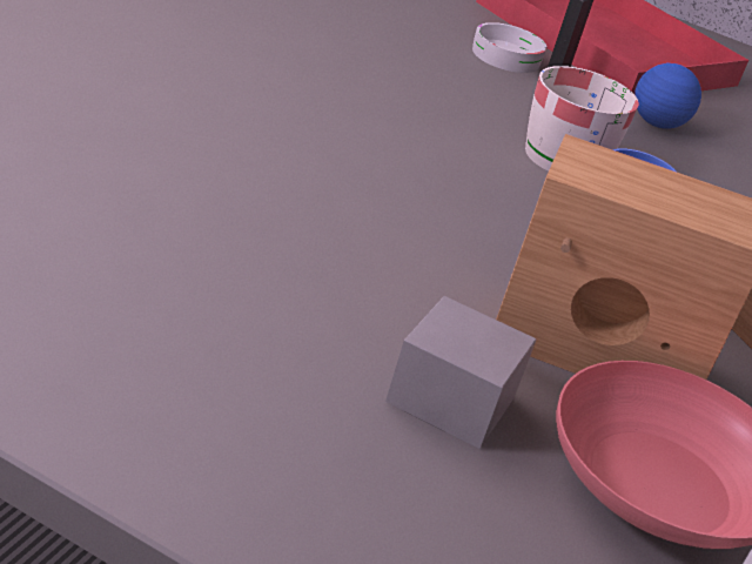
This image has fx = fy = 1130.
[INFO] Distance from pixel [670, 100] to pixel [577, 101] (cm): 10.1 cm
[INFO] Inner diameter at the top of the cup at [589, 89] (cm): 7.5 cm
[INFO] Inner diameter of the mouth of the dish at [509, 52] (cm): 6.2 cm
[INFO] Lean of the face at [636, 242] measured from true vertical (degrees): 0°
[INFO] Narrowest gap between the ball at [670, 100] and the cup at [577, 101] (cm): 8.2 cm
